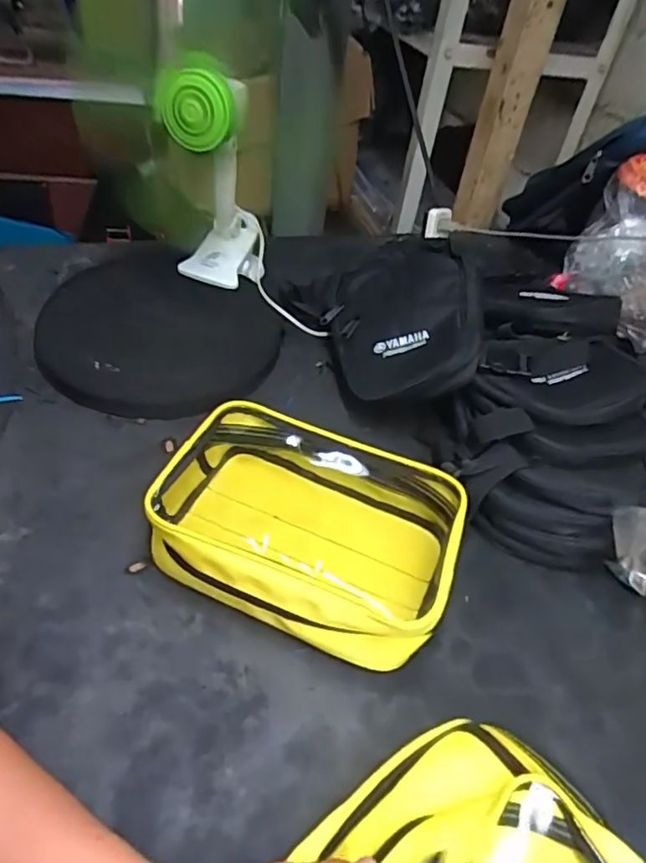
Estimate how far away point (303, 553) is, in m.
0.471
